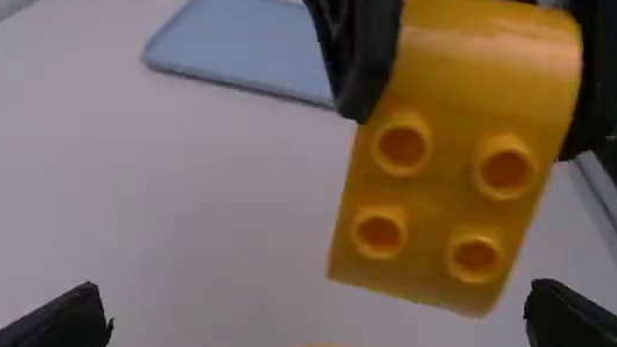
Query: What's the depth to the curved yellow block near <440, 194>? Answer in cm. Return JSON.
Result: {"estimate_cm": 7.1}
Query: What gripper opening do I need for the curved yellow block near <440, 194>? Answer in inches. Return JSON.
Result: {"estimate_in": 1.1}
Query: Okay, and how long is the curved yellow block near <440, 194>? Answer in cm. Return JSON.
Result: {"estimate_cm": 5.3}
